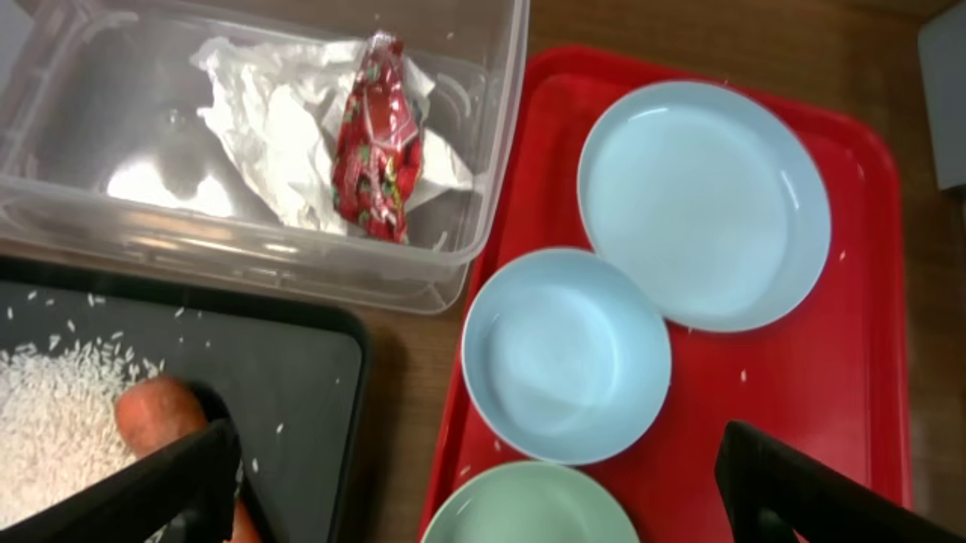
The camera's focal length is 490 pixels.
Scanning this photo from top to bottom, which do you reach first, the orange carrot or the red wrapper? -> the red wrapper
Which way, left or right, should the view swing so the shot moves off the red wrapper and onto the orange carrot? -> left
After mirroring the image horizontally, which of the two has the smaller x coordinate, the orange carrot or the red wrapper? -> the red wrapper
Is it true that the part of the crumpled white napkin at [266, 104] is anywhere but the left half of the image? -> no
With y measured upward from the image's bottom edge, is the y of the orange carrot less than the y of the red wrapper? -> yes
